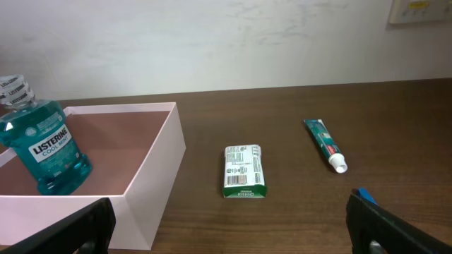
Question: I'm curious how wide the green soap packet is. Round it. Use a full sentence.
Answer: The width across the green soap packet works out to 5 cm.

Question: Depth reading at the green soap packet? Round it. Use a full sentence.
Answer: The green soap packet appears at a camera distance of 29 cm.

